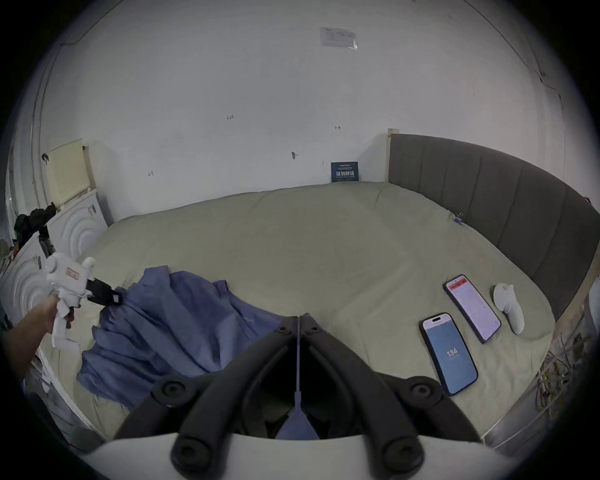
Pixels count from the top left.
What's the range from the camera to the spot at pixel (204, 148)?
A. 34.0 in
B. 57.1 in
A. 34.0 in
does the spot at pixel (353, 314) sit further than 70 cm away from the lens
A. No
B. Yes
A. No
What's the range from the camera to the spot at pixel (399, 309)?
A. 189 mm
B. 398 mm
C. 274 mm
C. 274 mm
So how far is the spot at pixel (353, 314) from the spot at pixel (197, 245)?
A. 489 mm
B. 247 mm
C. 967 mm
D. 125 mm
A. 489 mm
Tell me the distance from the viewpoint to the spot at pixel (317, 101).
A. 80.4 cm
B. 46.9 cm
A. 80.4 cm
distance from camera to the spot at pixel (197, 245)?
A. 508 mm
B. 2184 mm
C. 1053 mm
A. 508 mm
